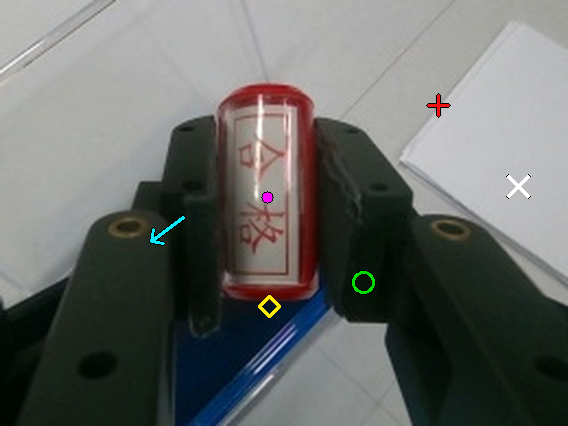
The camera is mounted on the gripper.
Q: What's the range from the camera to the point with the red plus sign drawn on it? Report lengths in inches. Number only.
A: 9.6
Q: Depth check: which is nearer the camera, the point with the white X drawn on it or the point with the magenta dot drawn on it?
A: point with the magenta dot drawn on it
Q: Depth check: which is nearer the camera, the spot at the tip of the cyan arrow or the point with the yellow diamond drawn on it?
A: spot at the tip of the cyan arrow
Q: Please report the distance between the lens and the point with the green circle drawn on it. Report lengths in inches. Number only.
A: 3.6
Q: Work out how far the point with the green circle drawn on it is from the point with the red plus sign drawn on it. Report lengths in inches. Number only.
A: 7.0
